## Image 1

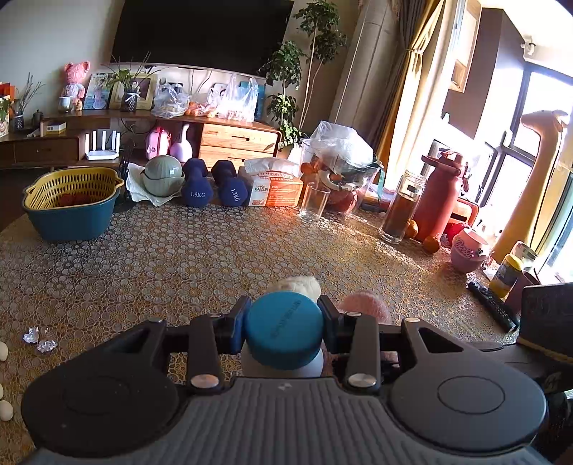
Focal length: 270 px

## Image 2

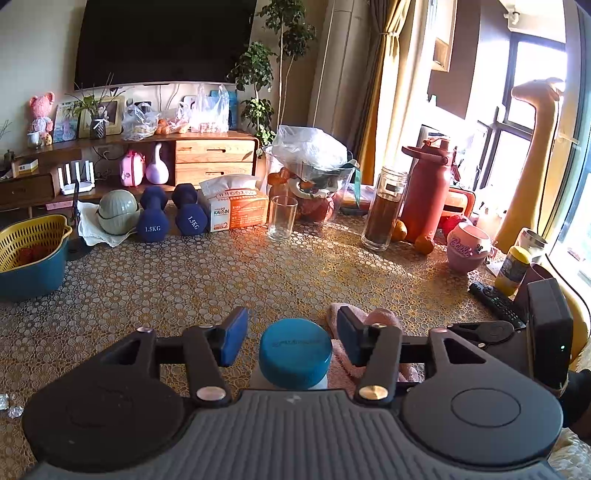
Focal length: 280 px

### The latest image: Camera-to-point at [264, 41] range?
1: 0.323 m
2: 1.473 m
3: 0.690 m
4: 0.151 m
2

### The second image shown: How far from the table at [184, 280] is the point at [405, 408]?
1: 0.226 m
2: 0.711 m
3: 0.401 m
3

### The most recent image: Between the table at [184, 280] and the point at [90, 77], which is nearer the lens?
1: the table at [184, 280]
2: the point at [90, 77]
1

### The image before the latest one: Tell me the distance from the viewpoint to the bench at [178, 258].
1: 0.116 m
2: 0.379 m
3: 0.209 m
2

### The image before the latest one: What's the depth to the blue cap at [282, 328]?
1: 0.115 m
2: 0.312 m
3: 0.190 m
1

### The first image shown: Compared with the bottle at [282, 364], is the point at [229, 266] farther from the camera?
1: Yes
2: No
1

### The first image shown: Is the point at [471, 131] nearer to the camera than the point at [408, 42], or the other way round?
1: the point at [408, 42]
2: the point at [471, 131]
1

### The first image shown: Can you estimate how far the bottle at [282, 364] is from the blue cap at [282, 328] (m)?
0.017 m.

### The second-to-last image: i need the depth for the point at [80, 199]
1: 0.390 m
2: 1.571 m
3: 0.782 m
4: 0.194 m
1

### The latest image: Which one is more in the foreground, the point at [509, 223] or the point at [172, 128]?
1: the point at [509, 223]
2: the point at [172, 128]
1

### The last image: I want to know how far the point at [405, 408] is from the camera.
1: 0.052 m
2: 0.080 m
1

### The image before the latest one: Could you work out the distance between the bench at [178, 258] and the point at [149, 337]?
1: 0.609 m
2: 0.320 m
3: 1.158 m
2

